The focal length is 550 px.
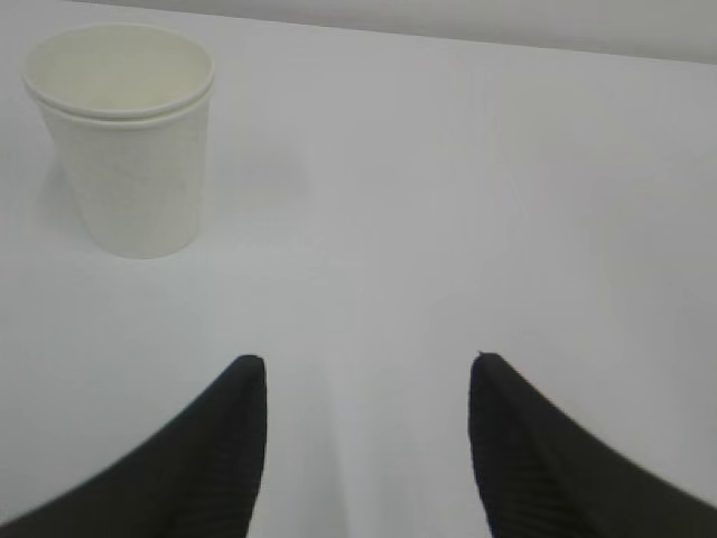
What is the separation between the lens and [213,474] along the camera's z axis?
83 mm

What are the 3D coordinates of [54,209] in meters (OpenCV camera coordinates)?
(-0.148, -0.020, 0.270)

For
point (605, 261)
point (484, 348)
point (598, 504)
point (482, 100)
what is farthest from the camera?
point (482, 100)

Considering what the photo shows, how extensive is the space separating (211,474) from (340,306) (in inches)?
6.89

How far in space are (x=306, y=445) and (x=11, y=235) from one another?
0.546 ft

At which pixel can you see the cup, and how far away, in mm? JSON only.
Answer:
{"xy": [124, 133], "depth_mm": 204}

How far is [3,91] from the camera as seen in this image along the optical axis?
1.081 feet

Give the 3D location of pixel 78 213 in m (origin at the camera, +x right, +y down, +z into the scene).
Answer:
(-0.136, -0.018, 0.271)

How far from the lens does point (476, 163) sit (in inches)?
14.26

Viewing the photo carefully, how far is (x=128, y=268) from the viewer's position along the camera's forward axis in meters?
0.253

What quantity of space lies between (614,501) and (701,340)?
10.10 inches

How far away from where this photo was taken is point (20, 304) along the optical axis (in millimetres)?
229

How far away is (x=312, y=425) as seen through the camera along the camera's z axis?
21.2 centimetres

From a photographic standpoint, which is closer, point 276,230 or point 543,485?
point 543,485

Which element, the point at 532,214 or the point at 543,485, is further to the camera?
the point at 532,214

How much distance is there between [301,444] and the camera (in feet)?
0.675

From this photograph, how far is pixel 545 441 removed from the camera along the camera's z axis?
82 mm

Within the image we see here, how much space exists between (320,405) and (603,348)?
5.53 inches
